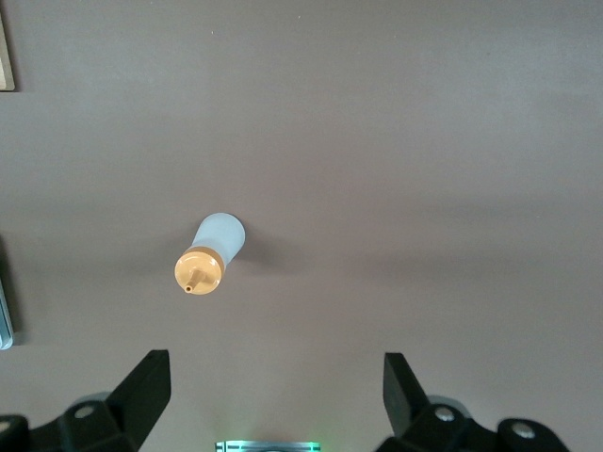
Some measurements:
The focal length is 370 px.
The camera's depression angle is 74°.
